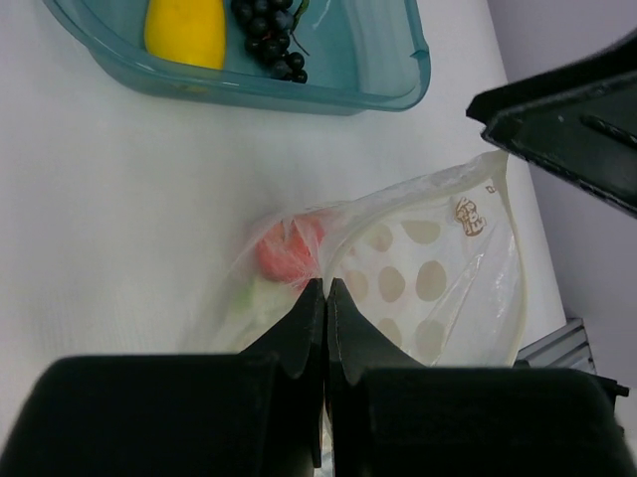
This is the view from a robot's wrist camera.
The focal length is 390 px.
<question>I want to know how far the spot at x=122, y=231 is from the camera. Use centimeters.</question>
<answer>30.7</answer>
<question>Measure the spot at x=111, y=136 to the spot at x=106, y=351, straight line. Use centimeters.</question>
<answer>17.0</answer>
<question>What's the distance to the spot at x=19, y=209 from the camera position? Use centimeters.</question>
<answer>27.1</answer>
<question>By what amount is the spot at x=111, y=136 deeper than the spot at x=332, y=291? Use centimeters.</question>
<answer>18.5</answer>
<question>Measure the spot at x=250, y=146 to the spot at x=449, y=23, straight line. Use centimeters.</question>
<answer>45.4</answer>
